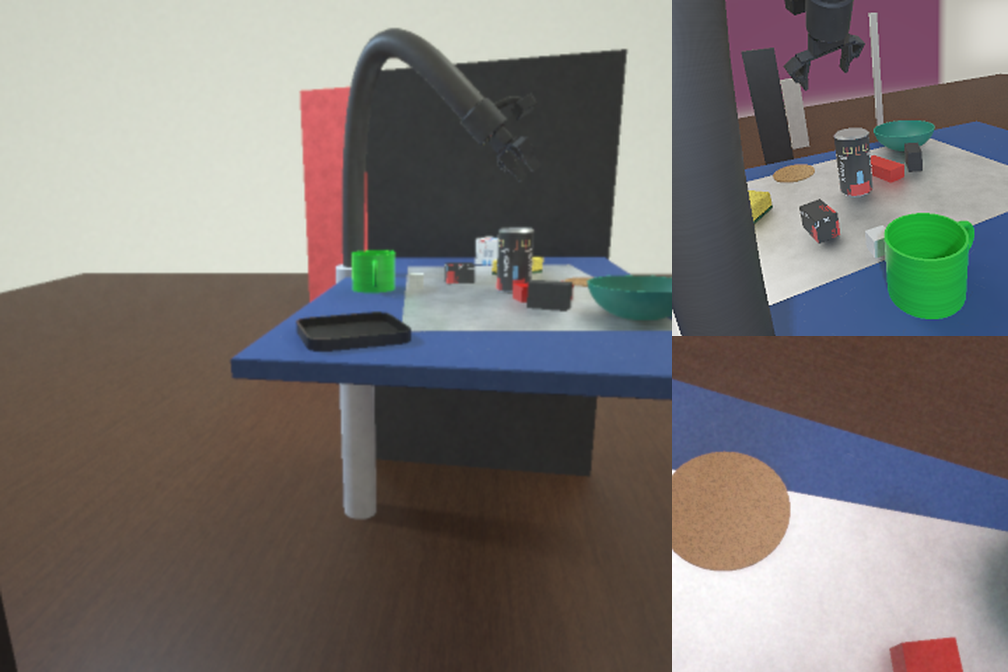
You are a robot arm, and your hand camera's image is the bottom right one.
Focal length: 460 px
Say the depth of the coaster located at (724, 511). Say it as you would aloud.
Thirty-five centimetres.

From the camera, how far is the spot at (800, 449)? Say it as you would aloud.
Forty centimetres.

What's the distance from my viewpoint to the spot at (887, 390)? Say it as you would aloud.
One hundred thirty-two centimetres.

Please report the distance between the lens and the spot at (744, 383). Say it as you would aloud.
One hundred twenty-three centimetres.

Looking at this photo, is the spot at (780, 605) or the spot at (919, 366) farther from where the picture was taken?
The spot at (919, 366).

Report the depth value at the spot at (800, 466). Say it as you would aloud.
Thirty-nine centimetres.

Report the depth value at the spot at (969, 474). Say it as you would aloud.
Forty-two centimetres.

